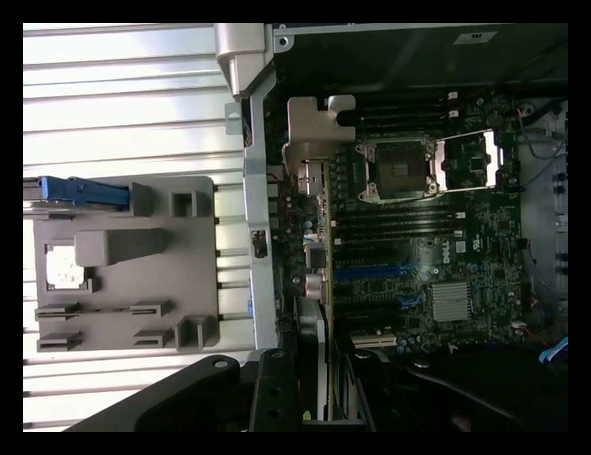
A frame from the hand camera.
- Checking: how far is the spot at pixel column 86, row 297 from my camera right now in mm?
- It's 403 mm away.
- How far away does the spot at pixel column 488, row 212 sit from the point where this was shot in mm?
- Maybe 395 mm.
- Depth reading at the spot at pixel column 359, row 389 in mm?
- Estimated at 88 mm.
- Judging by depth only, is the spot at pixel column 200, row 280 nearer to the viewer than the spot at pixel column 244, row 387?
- no
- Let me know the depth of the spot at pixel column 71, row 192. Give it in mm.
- About 266 mm.
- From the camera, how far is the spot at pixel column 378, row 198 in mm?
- The camera is 390 mm from the spot at pixel column 378, row 198.
